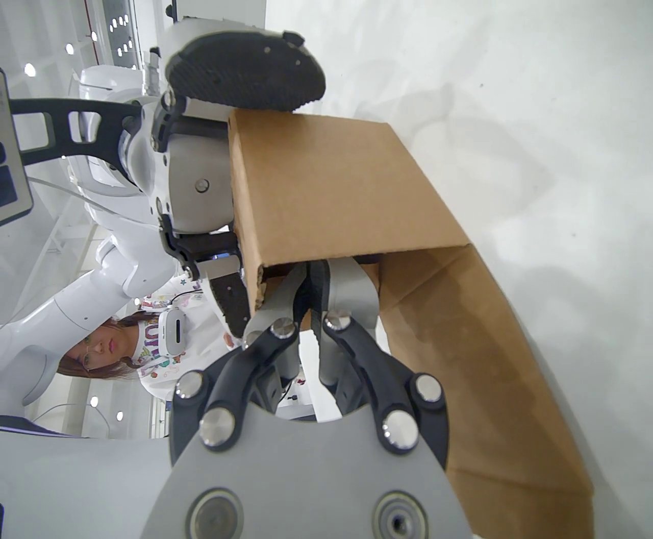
**Could you estimate how far pixel (534, 422) is from the camera? Tell me briefly.**
From the lens, pixel (534, 422) is about 3 in away.

**Quick one: depth of pixel (440, 363)? Use a full sentence.**
As far as I can tell, pixel (440, 363) is 4 in from the camera.

**Please tell me the depth of pixel (421, 434) as seen from the camera. Tell me briefly.**
The image puts pixel (421, 434) at a depth of 2 in.

**How far is pixel (511, 205) to pixel (506, 61)? Tell me briefly.**
The Euclidean distance from pixel (511, 205) to pixel (506, 61) measures 2 in.

